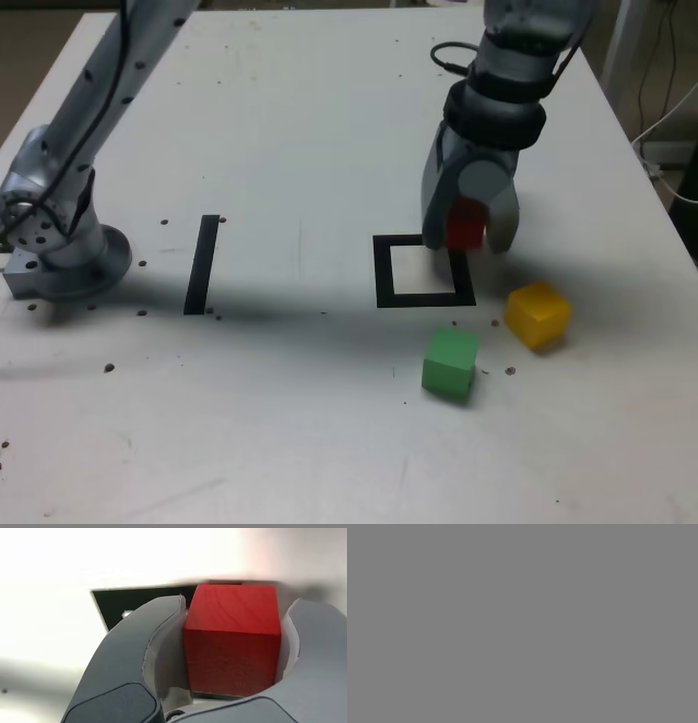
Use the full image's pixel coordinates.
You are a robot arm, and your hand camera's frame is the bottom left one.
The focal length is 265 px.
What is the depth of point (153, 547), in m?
0.146
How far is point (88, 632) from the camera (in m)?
0.197
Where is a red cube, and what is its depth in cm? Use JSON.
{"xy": [231, 638], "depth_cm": 10.5}
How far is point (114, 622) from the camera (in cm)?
18.5
